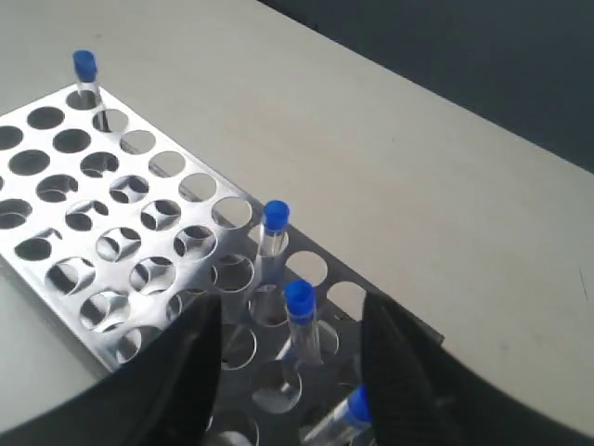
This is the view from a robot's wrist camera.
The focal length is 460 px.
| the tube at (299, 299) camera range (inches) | 7.1 |
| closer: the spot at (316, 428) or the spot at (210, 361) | spot at (210, 361) |
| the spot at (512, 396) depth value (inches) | 11.2 |
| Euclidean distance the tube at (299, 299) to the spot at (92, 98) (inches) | 8.1 |
